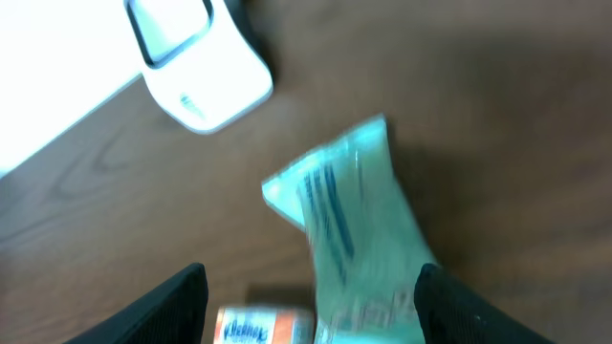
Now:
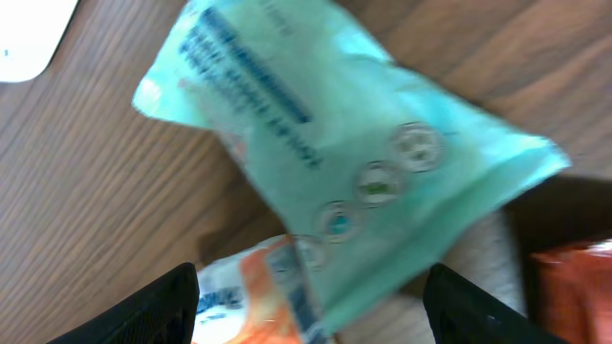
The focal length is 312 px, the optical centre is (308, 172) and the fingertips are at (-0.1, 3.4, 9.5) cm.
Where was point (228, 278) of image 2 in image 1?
[264, 322]
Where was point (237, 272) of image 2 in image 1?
[272, 321]
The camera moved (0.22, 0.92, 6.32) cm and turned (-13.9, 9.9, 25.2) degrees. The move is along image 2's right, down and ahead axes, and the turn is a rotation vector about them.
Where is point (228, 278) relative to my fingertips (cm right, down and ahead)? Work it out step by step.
In image 1: (264, 322)
Lens distortion: small, but the point shifts too little to triangulate reliably
Estimated depth ≈ 11.3 cm
Right of the camera = (x − centre x) × depth / focal length = (228 − 308) × 11.3 / 312 = -2.9 cm
Down from the camera = (y − centre y) × depth / focal length = (278 − 172) × 11.3 / 312 = 3.8 cm
Offset = (right, down, depth) − fingertips = (-2.9, 3.8, 11.3) − (-0.1, 3.4, 9.5) = (-2.8, 0.4, 1.8) cm
Between the fingers? maybe
